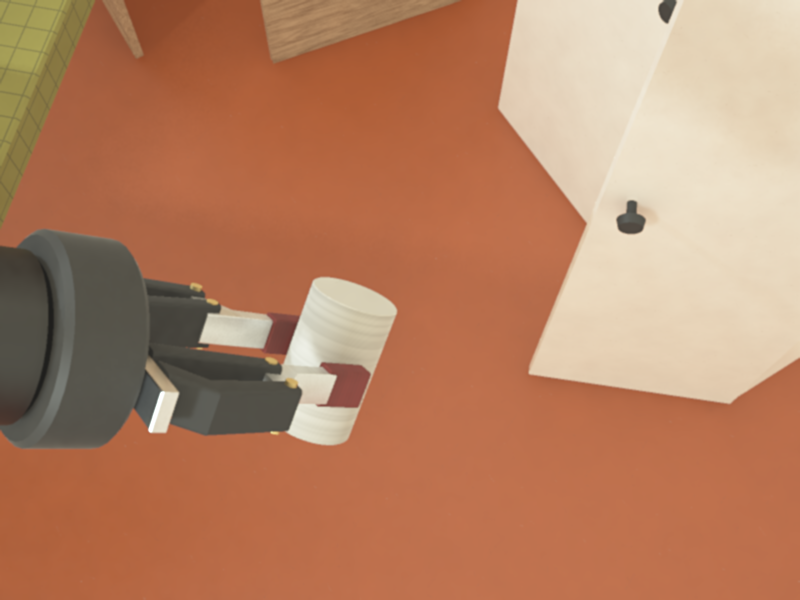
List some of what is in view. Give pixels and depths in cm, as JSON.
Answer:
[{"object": "cylinder", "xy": [337, 338], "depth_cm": 36.4}]

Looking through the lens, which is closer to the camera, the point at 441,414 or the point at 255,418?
the point at 255,418

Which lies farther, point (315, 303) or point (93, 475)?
point (93, 475)

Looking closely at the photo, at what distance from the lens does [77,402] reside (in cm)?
28.5

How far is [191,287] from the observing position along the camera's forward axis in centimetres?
37.9

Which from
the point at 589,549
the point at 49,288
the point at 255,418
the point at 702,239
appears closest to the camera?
the point at 49,288

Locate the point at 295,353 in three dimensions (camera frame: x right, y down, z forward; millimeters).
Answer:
(-41, 21, 374)

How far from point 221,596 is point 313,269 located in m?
0.486

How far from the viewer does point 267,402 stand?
0.315 m

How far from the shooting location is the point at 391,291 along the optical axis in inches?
56.26

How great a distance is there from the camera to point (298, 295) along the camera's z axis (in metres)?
1.424

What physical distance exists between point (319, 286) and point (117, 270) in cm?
9.4

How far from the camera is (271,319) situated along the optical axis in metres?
0.385

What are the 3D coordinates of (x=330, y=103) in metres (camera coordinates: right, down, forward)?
(-0.114, -0.322, 1.562)

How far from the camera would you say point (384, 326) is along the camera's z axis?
14.57 inches

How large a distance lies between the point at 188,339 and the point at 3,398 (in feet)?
0.308

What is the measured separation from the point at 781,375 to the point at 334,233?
69.2 centimetres

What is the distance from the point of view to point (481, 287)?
4.702 feet
